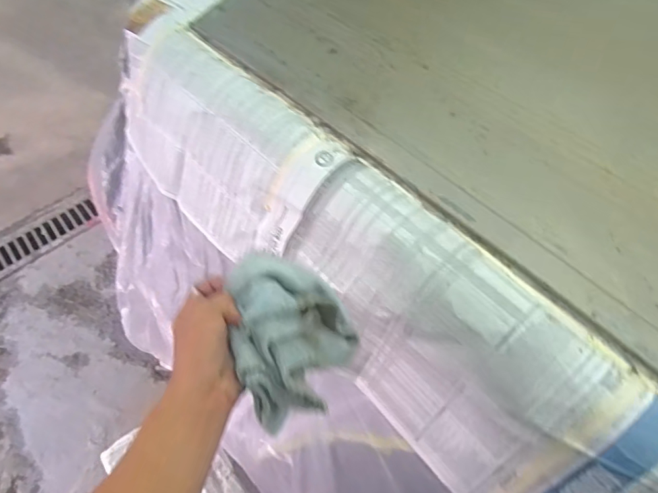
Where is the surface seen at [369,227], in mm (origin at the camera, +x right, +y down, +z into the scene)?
(54, -26, 637)

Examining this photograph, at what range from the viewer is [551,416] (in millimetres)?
508

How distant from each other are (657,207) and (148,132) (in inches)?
34.24

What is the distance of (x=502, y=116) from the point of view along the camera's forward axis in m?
0.70

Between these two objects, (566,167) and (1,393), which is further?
(1,393)

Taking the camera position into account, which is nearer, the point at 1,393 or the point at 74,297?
the point at 1,393

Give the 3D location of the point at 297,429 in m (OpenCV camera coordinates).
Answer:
(-0.056, 0.327, 0.852)

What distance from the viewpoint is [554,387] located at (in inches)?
20.03

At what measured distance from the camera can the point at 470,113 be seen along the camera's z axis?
718 mm

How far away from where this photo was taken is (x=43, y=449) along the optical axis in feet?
6.60

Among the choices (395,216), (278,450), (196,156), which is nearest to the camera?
(395,216)

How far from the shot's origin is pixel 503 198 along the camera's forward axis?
0.64 m

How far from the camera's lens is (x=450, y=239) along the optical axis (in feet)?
1.99

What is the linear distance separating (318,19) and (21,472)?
6.786 ft

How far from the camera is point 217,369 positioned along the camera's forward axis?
417 mm

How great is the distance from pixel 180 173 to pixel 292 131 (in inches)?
11.16

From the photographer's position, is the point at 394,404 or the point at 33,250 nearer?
the point at 394,404

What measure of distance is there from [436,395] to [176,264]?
64.4cm

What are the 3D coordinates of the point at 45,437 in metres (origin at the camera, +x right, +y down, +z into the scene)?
(-1.209, 0.815, 2.034)

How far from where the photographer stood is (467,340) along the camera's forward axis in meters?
0.56

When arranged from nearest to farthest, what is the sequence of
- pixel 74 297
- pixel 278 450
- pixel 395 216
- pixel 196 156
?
pixel 395 216 < pixel 196 156 < pixel 278 450 < pixel 74 297

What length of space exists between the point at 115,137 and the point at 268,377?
0.90m

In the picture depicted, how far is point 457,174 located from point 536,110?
0.17 metres
